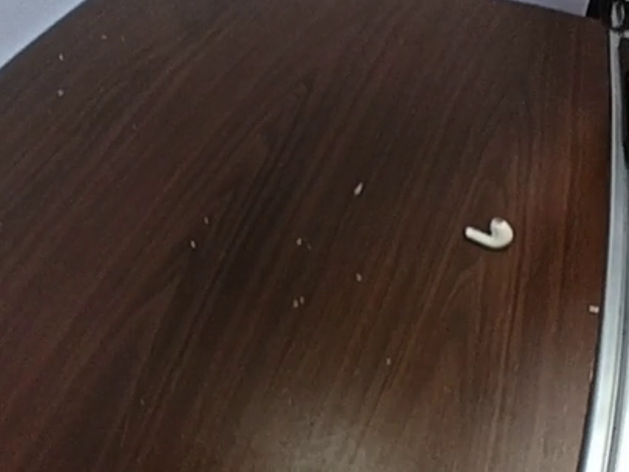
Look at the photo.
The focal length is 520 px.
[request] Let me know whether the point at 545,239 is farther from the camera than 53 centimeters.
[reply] no
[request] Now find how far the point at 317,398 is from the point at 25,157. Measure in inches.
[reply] 14.4 inches
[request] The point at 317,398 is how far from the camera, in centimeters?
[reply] 28.3 centimeters
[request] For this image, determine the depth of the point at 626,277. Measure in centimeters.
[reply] 30.4 centimeters
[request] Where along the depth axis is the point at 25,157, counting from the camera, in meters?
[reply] 0.450 meters
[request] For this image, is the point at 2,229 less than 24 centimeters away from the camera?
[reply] no
